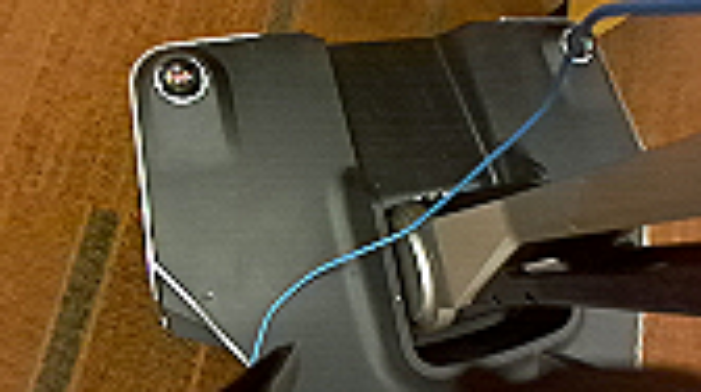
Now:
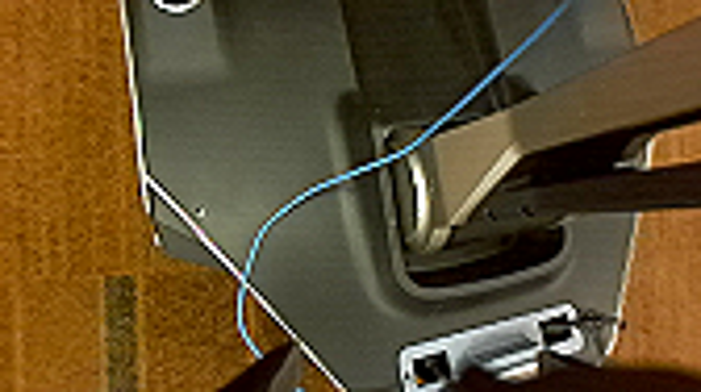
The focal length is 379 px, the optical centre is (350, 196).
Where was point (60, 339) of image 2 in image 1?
[30, 254]
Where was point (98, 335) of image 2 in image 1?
[66, 260]
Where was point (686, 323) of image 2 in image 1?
out of view
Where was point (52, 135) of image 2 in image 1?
[92, 69]
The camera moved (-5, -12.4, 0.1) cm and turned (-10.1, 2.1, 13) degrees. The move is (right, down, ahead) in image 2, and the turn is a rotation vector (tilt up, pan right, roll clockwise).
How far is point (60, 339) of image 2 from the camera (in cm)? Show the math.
Match in image 1: (30, 254)
Lens distortion: small
With the camera's turn undone = (30, 254) rotated by (10.1, -2.1, -13) degrees = (29, 260)
Shift in y = 260 - 339 = -79 px
Pixels from centre = 260 - 196 = 64 px
Depth = (focal length × move down - pixels from centre × move ahead) / shift = (379 × (-12.4) - 64 × 0.1) / (-79) = (-4699.6 - 6.4) / (-79) = -4706 / (-79) = 59.6 cm
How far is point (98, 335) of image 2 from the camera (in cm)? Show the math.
Match in image 1: (66, 260)
Lens distortion: small
With the camera's turn undone = (66, 260) rotated by (10.1, -2.1, -13) degrees = (67, 257)
Shift in y = 257 - 335 = -78 px
Pixels from centre = 257 - 196 = 61 px
Depth = (focal length × move down - pixels from centre × move ahead) / shift = (379 × (-12.4) - 61 × 0.1) / (-78) = (-4699.6 - 6.1) / (-78) = -4705.7 / (-78) = 60.3 cm
